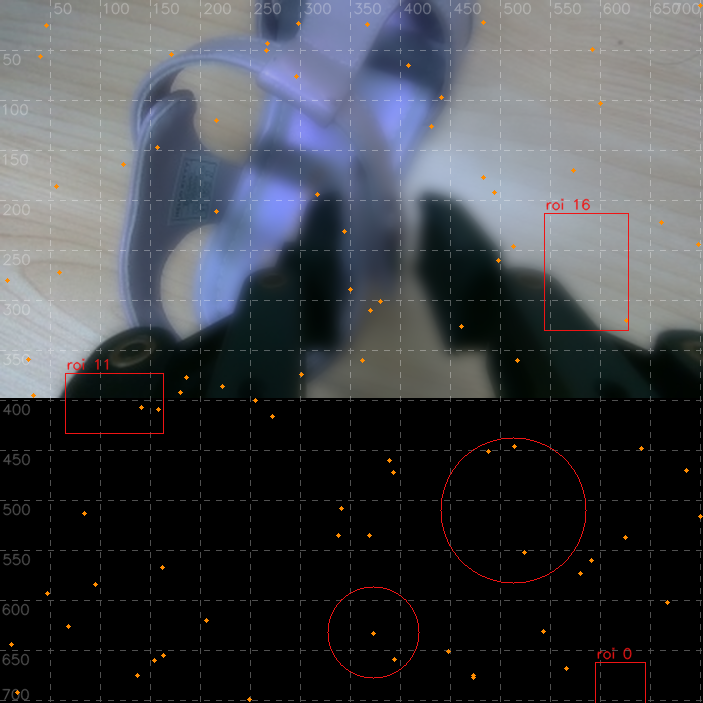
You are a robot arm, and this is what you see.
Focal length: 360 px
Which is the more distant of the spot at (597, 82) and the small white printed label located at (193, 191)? spot at (597, 82)
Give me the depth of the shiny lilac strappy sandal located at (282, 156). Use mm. 126
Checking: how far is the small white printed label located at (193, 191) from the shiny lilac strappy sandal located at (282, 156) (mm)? 33
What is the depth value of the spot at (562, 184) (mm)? 132
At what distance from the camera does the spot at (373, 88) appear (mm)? 129
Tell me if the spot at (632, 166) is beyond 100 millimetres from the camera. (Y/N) Y
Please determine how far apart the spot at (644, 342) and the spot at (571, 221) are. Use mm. 49
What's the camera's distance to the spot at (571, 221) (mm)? 131
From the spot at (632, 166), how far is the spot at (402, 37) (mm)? 97
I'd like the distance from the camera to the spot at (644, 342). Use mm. 127
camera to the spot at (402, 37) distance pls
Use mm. 126
